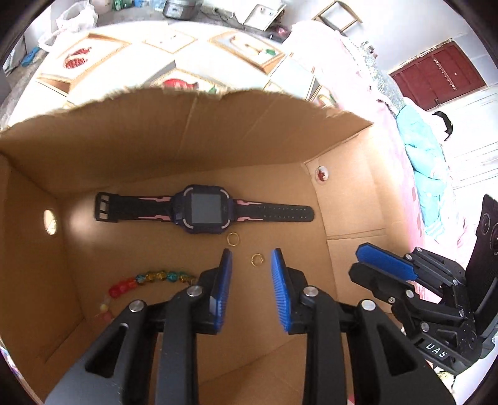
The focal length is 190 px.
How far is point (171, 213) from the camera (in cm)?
15.3
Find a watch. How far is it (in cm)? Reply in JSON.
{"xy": [199, 208], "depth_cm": 15.8}
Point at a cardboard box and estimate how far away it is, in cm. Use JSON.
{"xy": [260, 145], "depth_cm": 15.8}
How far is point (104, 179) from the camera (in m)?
0.12
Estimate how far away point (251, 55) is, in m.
0.26
